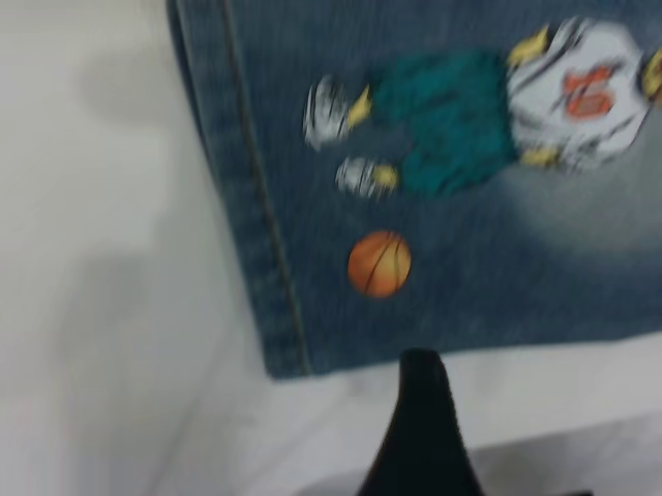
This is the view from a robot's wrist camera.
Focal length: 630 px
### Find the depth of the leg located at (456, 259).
26.7cm

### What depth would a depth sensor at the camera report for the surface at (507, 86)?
25.4cm

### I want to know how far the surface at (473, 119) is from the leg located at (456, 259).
5.8cm

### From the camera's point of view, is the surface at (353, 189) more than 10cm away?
Yes

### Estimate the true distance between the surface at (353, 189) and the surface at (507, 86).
7.4cm

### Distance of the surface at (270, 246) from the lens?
24.7cm

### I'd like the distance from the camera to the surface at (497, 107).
25.6cm

